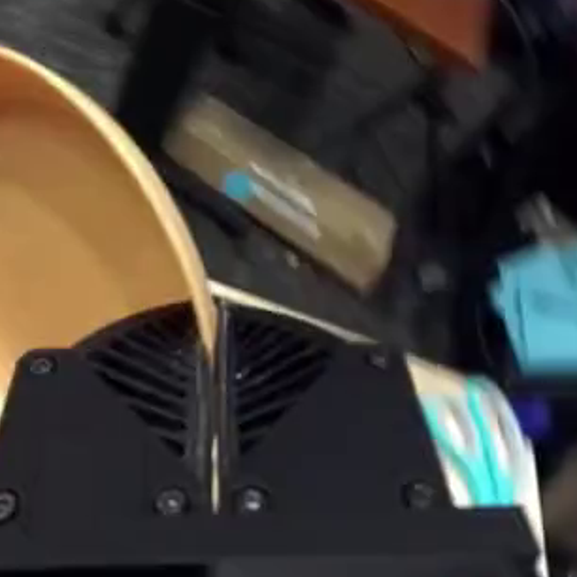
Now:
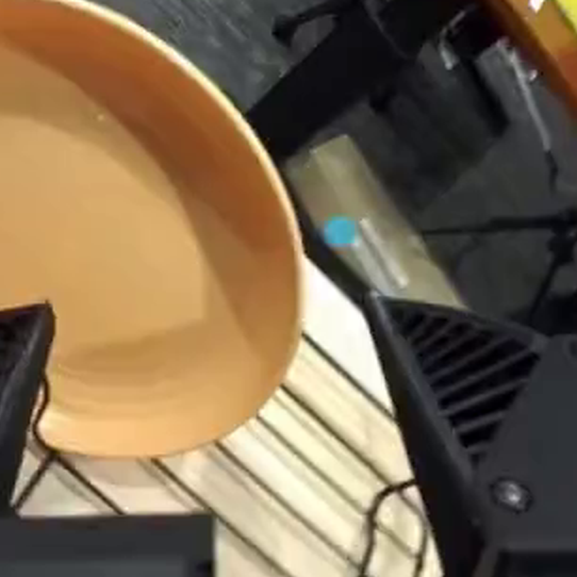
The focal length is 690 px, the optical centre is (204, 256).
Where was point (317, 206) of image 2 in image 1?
[209, 172]
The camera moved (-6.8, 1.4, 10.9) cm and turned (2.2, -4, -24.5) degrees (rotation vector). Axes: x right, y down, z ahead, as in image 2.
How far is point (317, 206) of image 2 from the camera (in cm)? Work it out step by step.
Match in image 1: (209, 172)
Lens distortion: small
Corrected for the turn = (209, 172) rotated by (-2.2, 4, 24.5) degrees = (285, 217)
Disparity in x = 285 − 317 = -32 px
Pixels from centre = 285 − 204 = 81 px
Depth = (focal length × move right − pixels from centre × move ahead) ÷ disparity = (690 × (-6.8) − 81 × 10.9) ÷ (-32) = (-4692 − 882.9) ÷ (-32) = -5574.9 ÷ (-32) = 174.2 cm
